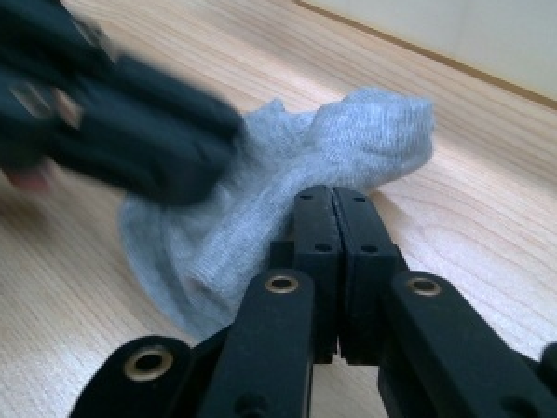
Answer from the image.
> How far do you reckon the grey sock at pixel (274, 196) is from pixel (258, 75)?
~120 mm
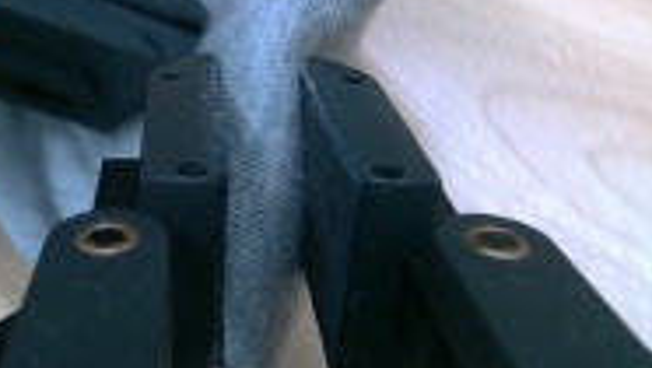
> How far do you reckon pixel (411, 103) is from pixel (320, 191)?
~69 mm
